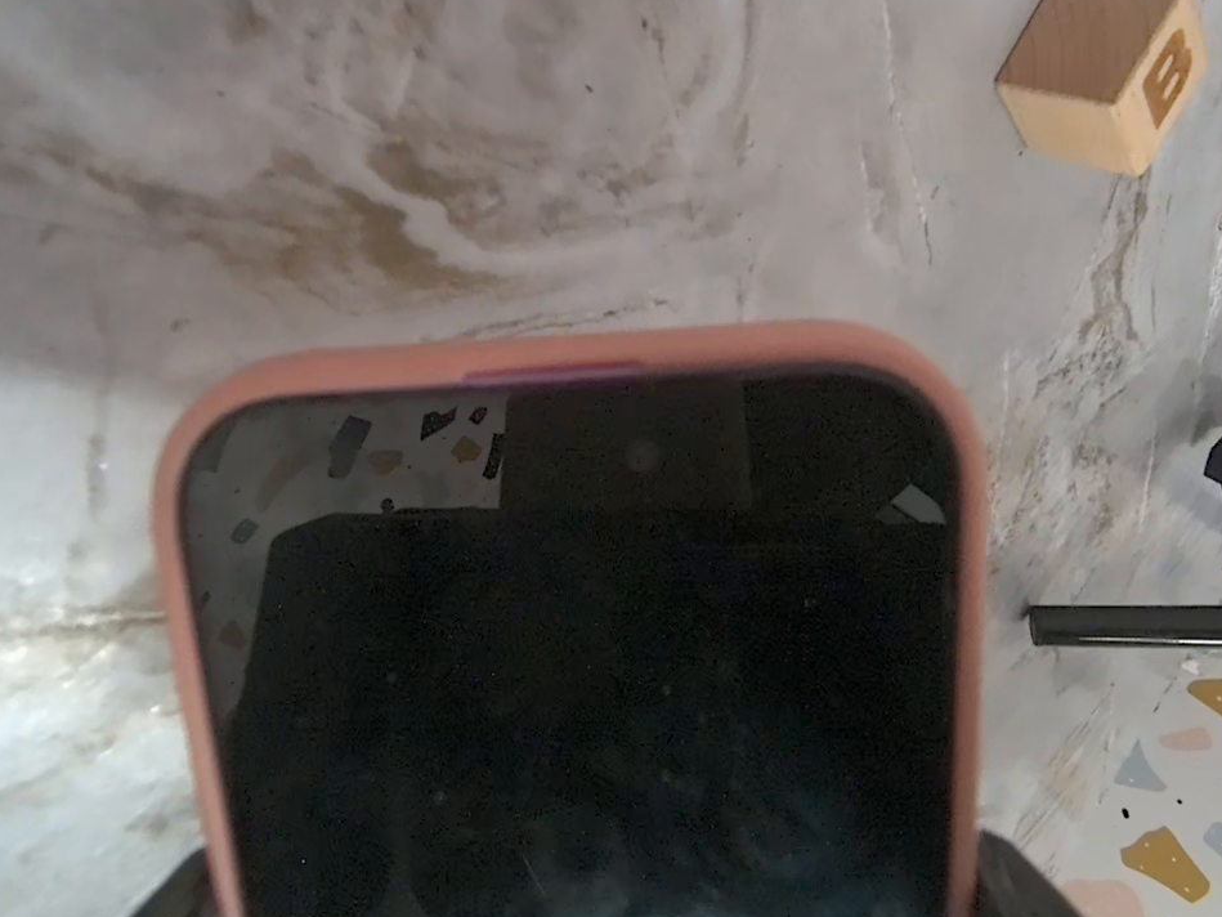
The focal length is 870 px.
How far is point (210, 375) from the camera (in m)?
0.124
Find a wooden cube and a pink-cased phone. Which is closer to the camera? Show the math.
Wooden cube: at (1109, 57), depth ~ 19.0 cm
Pink-cased phone: at (757, 347), depth ~ 7.7 cm
Depths: 7.7 < 19.0
Closer: pink-cased phone
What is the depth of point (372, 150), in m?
0.125
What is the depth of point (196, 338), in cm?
12.0
